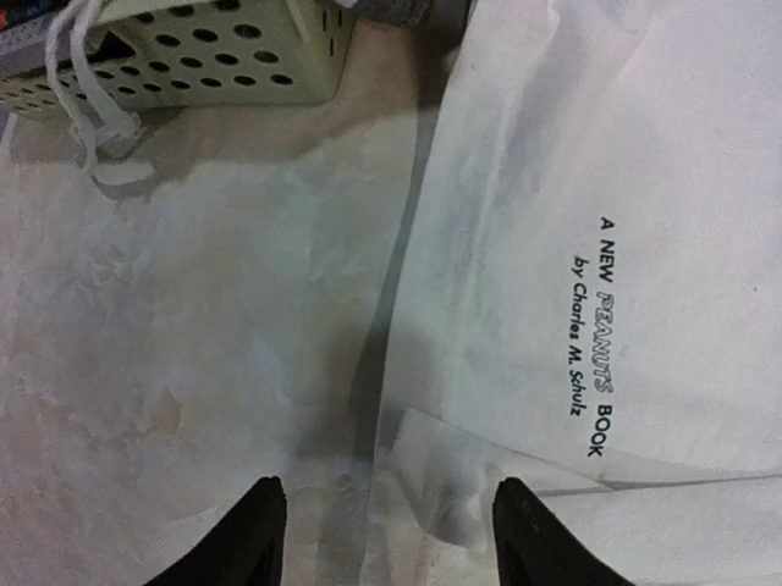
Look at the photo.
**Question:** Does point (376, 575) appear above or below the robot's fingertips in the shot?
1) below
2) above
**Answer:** 1)

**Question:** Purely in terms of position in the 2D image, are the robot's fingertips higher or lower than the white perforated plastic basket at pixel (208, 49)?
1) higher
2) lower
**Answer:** 2)

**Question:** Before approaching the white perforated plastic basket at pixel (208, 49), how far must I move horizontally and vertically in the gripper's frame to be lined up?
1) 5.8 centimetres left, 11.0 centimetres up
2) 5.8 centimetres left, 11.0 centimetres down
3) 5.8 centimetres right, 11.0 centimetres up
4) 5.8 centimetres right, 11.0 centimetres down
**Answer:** 1)

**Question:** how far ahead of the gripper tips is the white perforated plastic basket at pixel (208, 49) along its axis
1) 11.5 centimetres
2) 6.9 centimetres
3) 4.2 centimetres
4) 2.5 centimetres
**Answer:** 2)

